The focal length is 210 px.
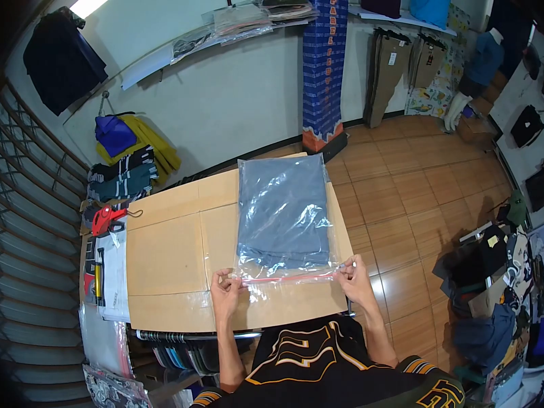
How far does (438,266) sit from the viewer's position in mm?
1201

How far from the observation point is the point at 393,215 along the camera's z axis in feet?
4.863

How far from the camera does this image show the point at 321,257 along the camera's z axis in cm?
52.1

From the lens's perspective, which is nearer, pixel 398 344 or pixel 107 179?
pixel 107 179

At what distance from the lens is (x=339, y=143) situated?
172.5 centimetres

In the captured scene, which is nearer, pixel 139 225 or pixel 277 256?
pixel 277 256

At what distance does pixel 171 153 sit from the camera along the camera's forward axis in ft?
5.266

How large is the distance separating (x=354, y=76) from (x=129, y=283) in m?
2.043

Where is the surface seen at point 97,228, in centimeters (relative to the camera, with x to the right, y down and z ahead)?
(-77.5, 10.0, 67.7)

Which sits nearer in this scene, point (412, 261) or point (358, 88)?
point (412, 261)

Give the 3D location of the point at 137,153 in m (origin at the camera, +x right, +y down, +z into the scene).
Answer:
(-0.784, -0.296, 1.008)

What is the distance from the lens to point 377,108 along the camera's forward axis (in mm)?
1591

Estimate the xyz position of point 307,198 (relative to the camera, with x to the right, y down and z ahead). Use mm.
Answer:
(98, -14, 577)

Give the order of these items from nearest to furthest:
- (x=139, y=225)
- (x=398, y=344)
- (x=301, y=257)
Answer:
1. (x=301, y=257)
2. (x=139, y=225)
3. (x=398, y=344)

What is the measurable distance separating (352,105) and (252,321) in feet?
6.070

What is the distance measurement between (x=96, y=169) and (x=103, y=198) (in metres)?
0.272

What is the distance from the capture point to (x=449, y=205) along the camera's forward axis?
137.7 centimetres

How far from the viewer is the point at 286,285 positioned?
1.712ft

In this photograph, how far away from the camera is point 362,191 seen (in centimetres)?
160.5

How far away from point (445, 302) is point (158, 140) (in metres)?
2.646

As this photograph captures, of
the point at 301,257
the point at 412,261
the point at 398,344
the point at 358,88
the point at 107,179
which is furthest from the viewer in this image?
the point at 358,88

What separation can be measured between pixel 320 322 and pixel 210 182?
1.847 ft

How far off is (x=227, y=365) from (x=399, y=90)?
91.50 inches
